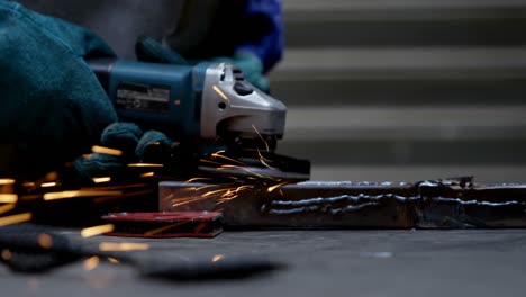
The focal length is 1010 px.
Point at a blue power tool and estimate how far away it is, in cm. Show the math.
Position in the image: (203, 111)
Opposite edges: (89, 62), (309, 163)
Span in the image = sqrt((309 - 89)^2 + (163 - 62)^2) = 242 px
Actual span: about 23.0 cm
Depth = focal length * actual span / span in the image = 1010 * 23.0 / 242 = 96.0 cm
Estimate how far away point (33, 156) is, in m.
0.956
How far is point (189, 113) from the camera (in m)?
0.958
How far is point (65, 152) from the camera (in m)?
0.962
